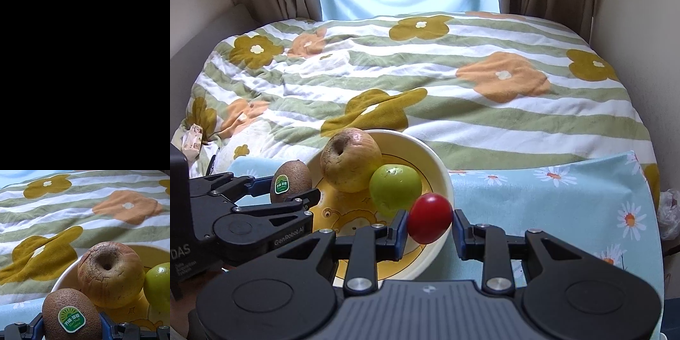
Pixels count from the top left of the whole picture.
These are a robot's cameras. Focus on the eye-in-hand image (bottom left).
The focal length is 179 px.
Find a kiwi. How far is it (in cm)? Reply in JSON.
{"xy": [72, 323], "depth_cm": 12.1}
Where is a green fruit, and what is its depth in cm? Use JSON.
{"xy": [166, 287], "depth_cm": 16.1}
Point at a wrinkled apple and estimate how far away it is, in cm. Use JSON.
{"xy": [110, 275], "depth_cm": 16.5}
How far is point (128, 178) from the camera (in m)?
0.836
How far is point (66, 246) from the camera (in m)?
0.528
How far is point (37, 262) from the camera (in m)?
0.511
